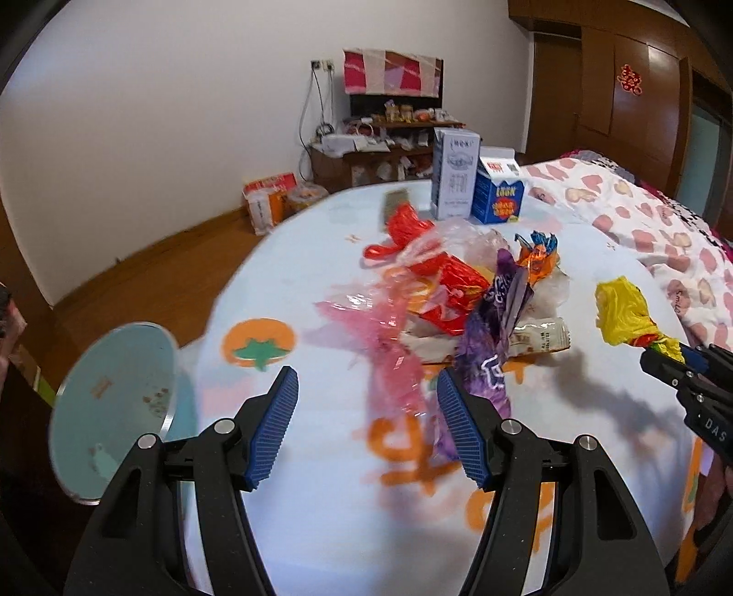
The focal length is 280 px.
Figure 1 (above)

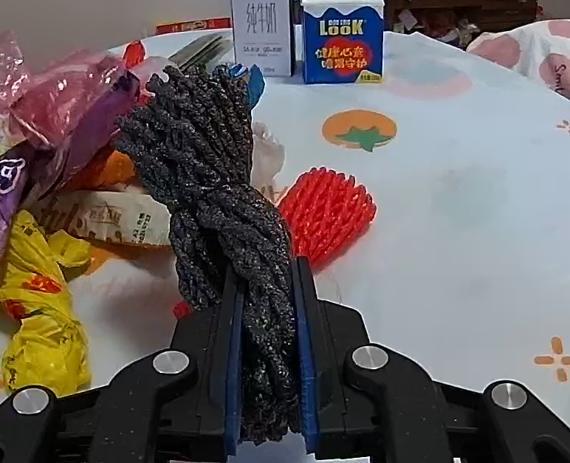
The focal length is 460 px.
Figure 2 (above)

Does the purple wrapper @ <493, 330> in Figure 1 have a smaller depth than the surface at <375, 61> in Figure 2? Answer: Yes.
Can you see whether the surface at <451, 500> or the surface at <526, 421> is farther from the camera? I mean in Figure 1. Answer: The surface at <526, 421>.
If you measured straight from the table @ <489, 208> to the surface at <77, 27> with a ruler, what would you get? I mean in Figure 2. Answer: ~2141 mm.
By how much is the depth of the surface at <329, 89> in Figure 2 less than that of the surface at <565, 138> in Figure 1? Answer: 2285 mm.
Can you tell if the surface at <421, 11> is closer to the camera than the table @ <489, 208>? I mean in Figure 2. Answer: No.
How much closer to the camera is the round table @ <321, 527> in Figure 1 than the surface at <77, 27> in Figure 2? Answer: 1711 mm.
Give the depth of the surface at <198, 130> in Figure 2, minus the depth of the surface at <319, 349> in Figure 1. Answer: -79 mm.
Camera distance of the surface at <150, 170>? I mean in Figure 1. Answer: ~1287 mm.
